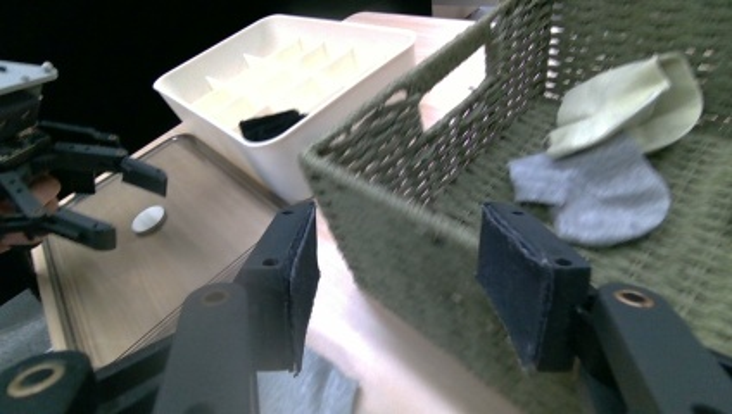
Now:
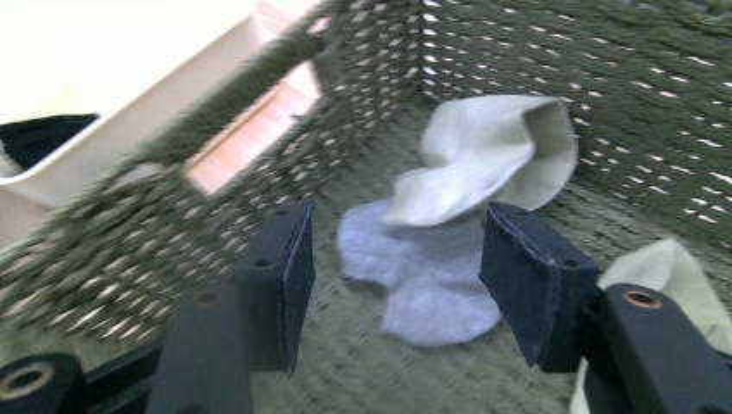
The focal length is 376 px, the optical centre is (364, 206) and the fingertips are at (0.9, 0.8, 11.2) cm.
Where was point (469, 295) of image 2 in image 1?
[630, 208]
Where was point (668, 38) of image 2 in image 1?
out of view
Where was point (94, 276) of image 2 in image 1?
[359, 170]
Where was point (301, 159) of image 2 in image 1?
[470, 125]
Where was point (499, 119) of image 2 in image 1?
[635, 71]
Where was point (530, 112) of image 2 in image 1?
[663, 61]
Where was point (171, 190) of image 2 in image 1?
[411, 115]
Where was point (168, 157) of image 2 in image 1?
[415, 88]
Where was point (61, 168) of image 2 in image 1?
[293, 139]
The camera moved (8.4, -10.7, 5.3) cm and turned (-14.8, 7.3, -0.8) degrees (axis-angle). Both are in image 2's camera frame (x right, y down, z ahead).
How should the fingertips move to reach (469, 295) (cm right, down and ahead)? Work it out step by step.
Match in image 1: (630, 208)
Lens distortion: small
Corrected for the turn = (630, 208) rotated by (14.8, -7.3, 0.8) degrees = (571, 116)
Shift in y = 116 - 295 = -179 px
Pixels from centre = 116 - 206 = -90 px
Depth = (focal length * move down - pixels from centre * move ahead) / shift = (376 * (-10.7) - (-90) * 5.3) / (-179) = (-4023.2 - (-477)) / (-179) = -3546.2 / (-179) = 19.8 cm
Right of the camera = (x - centre x) * depth / focal length = (469 - 364) * 19.8 / 376 = 5.5 cm
Down from the camera = (y - centre y) * depth / focal length = (295 - 206) * 19.8 / 376 = 4.7 cm
Offset = (right, down, depth) - fingertips = (5.5, 4.7, 19.8) - (0.9, 0.8, 11.2) = (4.6, 3.9, 8.6) cm
Between the fingers? no
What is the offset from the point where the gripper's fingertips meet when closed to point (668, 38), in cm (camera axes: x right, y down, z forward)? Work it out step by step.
Match in image 1: out of view, so can't triangulate
Depth: about 15.3 cm
Right of the camera = (x - centre x) * depth / focal length = (668 - 364) * 15.3 / 376 = 12.4 cm
Down from the camera = (y - centre y) * depth / focal length = (38 - 206) * 15.3 / 376 = -6.8 cm
Offset = (right, down, depth) - fingertips = (12.4, -6.8, 15.3) - (0.9, 0.8, 11.2) = (11.5, -7.6, 4.1) cm
Between the fingers? no
